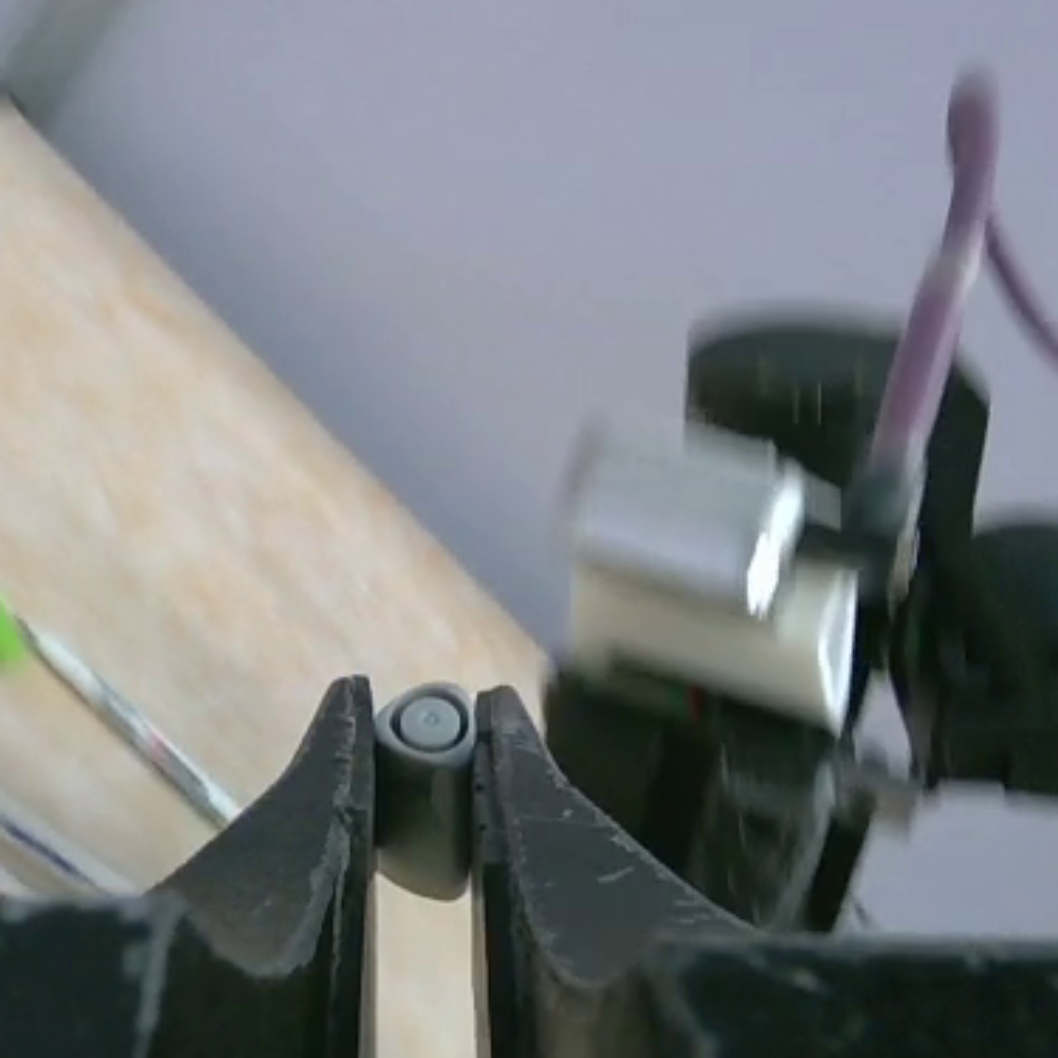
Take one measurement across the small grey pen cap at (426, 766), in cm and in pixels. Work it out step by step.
Actual span: about 2.6 cm
Edges: (426, 686), (426, 895)
Span in pixels = 895 - 686 = 209 px
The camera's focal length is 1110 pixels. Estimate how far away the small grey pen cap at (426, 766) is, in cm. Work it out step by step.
Distance = focal length * actual span / span in pixels = 1110 * 2.6 / 209 = 13.8 cm
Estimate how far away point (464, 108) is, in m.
0.653
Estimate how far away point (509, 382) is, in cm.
70.6
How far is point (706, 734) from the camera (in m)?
0.220
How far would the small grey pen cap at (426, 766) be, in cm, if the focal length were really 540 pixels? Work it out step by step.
Distance = focal length * actual span / span in pixels = 540 * 2.6 / 209 = 6.7 cm
